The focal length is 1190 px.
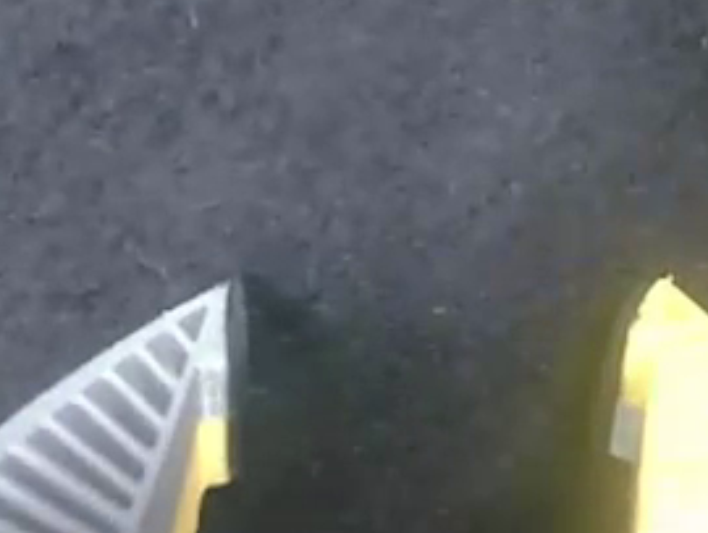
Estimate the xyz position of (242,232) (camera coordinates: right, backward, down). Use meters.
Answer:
(-0.012, -0.125, -0.004)

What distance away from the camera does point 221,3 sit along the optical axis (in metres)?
0.117

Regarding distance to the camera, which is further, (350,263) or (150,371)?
(350,263)

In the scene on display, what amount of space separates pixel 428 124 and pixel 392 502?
0.142 feet

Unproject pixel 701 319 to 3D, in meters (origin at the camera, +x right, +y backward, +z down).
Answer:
(0.035, -0.120, 0.005)

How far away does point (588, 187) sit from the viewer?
127mm

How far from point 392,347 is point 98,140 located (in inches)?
1.51

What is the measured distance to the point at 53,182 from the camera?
0.398ft

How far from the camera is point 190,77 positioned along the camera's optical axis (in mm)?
119

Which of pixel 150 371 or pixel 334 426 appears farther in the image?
pixel 334 426

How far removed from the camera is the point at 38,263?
0.124 m

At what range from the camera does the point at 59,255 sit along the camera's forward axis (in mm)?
124

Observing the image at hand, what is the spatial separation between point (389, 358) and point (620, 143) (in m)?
0.034

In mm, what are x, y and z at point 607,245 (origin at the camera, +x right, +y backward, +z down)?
(27, -129, -2)

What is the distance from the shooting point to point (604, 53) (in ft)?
0.401

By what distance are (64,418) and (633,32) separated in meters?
0.068

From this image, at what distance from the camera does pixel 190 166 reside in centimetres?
12.2

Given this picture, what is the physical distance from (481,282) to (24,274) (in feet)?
0.158

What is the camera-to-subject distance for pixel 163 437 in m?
0.099
